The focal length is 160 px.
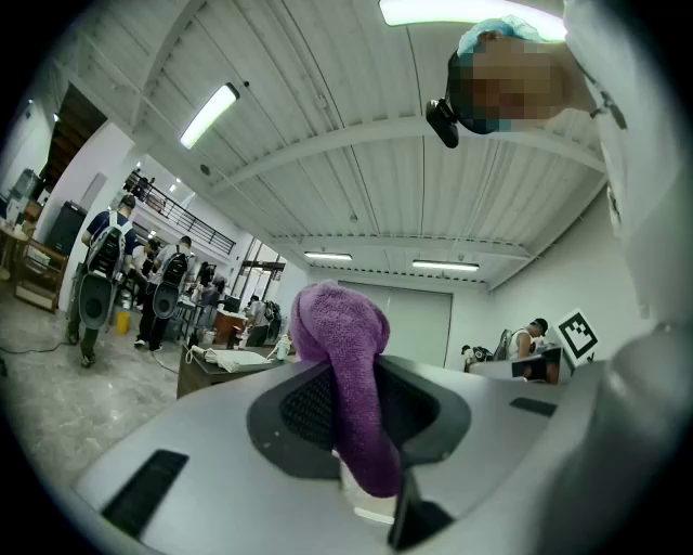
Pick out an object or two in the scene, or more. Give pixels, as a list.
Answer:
- cloth (349, 358)

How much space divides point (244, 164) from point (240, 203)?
1.15 m

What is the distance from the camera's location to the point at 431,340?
3923mm

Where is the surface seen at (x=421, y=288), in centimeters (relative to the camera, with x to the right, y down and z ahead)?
(203.0, 33.1, 438.4)

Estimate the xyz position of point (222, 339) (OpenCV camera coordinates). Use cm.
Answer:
(-266.5, 131.6, 280.2)

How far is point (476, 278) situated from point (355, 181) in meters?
3.86

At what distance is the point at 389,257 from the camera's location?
149.09 inches

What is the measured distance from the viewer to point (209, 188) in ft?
7.43

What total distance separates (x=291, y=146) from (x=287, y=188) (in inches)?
32.48

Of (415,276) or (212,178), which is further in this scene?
(415,276)

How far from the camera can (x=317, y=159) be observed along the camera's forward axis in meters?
1.70

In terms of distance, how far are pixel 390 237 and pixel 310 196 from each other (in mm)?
1568

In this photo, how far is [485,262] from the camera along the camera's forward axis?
9.443 ft

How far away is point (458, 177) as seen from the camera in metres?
1.47

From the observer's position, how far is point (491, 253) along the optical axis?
2.23m

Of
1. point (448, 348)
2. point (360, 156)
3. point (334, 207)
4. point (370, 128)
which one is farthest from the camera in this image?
point (448, 348)

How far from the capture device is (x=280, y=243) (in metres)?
3.93

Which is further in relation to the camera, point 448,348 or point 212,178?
point 448,348
